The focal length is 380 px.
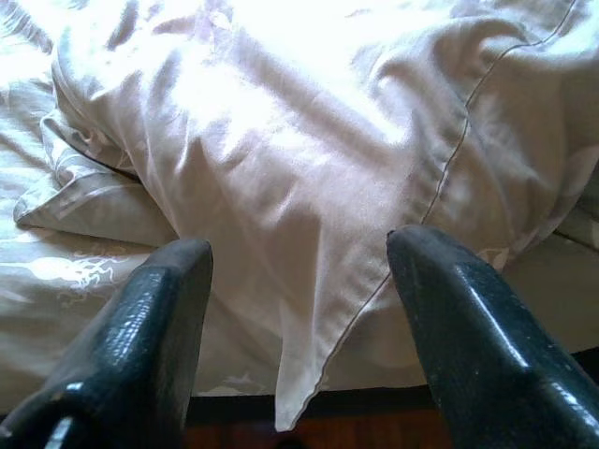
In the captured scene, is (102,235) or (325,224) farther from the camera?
(102,235)

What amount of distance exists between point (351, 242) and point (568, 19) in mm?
160

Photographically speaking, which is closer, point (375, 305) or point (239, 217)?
point (375, 305)

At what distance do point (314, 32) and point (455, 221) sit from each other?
5.31 inches

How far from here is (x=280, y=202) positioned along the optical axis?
189 mm

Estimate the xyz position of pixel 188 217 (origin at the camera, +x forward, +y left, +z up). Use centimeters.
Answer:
(24.3, 7.0, 0.2)

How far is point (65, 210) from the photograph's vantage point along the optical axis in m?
0.31

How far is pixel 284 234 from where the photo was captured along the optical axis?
0.639ft

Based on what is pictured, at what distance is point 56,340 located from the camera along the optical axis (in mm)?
303

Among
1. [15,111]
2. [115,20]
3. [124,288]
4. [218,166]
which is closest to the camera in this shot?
[124,288]

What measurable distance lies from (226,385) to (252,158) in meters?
0.21

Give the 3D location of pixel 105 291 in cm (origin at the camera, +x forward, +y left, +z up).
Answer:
(29.5, 15.0, -5.6)

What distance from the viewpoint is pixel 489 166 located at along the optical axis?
7.07 inches

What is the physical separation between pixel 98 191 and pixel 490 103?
0.28 meters

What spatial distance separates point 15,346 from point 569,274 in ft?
1.45

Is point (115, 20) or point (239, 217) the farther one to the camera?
point (115, 20)

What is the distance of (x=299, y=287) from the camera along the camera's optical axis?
204 millimetres

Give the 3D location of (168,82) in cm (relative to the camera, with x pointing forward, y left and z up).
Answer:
(23.6, 8.1, 8.7)

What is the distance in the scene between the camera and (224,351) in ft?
1.02

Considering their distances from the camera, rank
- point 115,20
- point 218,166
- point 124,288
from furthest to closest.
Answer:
point 115,20 > point 218,166 > point 124,288

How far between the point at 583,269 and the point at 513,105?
0.18 m

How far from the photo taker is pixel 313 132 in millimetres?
187

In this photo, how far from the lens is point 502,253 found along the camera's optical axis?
7.55 inches
